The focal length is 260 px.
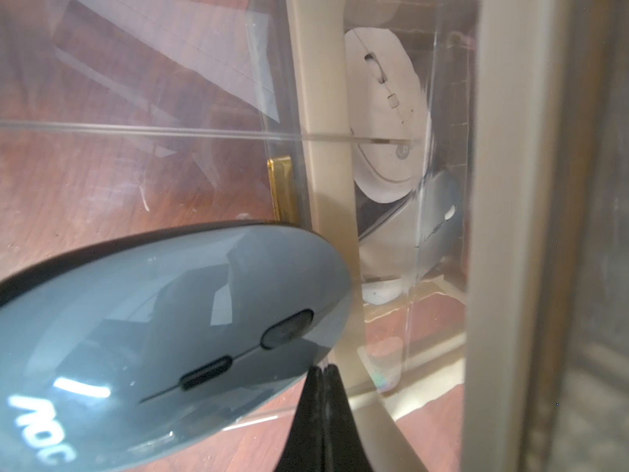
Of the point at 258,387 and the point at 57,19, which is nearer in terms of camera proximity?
the point at 258,387

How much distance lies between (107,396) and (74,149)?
0.131m

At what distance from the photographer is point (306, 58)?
0.091 meters

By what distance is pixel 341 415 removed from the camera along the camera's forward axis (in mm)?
73

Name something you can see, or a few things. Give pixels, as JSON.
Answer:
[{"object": "dark grey mouse", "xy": [144, 335]}]

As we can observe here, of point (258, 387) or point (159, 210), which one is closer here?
point (258, 387)

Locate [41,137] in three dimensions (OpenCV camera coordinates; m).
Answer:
(-0.134, -0.045, 0.137)

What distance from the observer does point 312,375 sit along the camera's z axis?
0.290 feet

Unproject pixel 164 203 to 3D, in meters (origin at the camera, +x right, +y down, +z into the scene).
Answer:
(-0.089, -0.018, 0.162)

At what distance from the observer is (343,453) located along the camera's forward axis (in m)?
0.062

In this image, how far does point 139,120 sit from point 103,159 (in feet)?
0.088

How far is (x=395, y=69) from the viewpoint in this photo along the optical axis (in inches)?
5.69

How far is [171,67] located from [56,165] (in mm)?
75

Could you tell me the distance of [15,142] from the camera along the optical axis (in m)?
0.134

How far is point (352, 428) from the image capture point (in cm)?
6.9

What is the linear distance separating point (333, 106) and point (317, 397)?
93 mm

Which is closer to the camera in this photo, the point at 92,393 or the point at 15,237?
the point at 92,393

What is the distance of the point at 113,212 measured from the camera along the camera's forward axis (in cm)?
15.5
